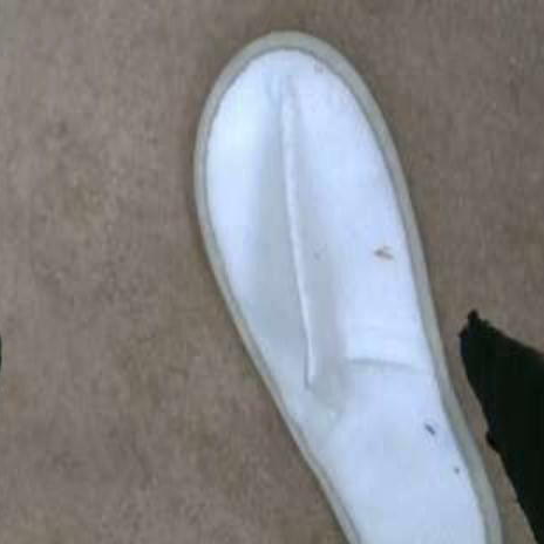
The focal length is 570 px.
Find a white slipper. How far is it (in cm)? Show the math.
Position in the image: (305, 213)
Opposite edges: (250, 351), (430, 301)
Size in the image = √((430 − 250)² + (351 − 301)²) = 187 px
Physical size ≈ 10.2 cm
Depth = focal length × physical size / size in the image = 570 × 10.2 / 187 = 31.1 cm
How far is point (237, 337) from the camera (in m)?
0.356
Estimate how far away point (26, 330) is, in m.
0.404
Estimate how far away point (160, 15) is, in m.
0.323
